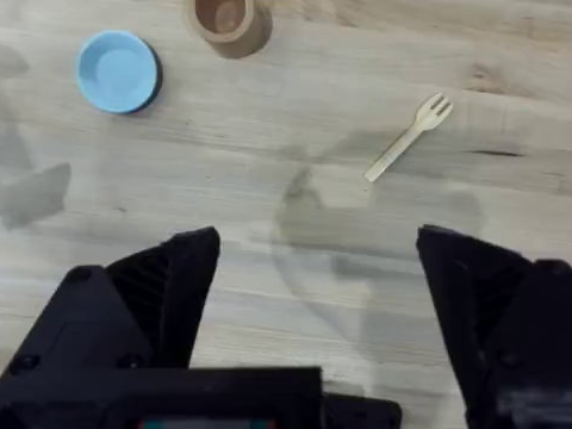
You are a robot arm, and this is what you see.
**Question:** From where this photo was taken, how far away is the tabletop located at column 548, row 107? [centimetres]
**Answer:** 41.7 centimetres

**Question:** Depth estimate for the cup located at column 227, row 24, please. [centimetres]
**Answer:** 40.8 centimetres

**Question:** What's the depth to point column 0, row 56? [centimetres]
**Answer:** 45.2 centimetres

**Question:** Not the pixel distance, the real one: how far is the cup located at column 227, row 24 from the tabletop located at column 548, row 107? [centimetres]
**Answer:** 32.5 centimetres

**Question:** Taking 100 centimetres as the threshold, is point column 549, row 154 beyond it from the camera? Reply YES or NO.
**Answer:** NO

**Question:** What is the direct line distance between point column 325, row 323 and point column 227, row 67? [centimetres]
**Answer:** 28.3 centimetres

**Question:** dist point column 455, row 159 to point column 128, row 38? [centimetres]
**Answer:** 34.4 centimetres

